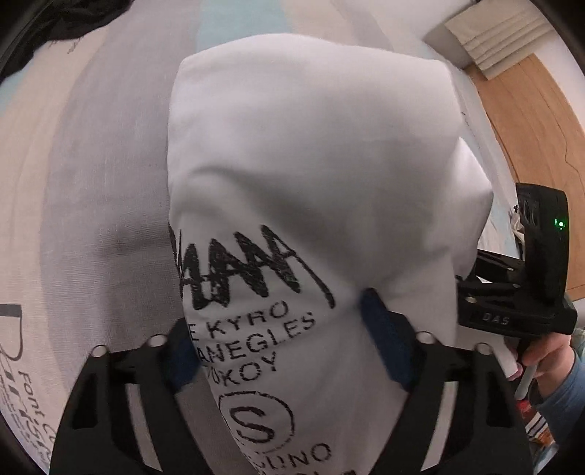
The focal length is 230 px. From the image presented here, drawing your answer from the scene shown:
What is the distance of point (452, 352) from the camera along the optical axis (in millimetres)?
63

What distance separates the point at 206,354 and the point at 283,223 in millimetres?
57

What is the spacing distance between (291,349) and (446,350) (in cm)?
6.2

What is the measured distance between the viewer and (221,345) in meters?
0.072

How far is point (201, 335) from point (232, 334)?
0.011m

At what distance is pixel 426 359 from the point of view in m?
0.059

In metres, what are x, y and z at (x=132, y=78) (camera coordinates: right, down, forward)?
(-0.113, -0.118, 0.099)

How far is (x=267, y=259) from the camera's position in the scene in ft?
0.266

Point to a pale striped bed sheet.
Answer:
[91,175]

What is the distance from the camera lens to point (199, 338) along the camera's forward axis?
0.071 m

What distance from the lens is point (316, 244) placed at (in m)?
0.090

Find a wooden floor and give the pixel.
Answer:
(530,146)

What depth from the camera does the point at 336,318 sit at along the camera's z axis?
0.090 meters

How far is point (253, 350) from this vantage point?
76mm

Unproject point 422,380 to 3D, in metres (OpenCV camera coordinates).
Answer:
(0.043, 0.045, 0.054)

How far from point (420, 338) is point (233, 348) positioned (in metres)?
0.069
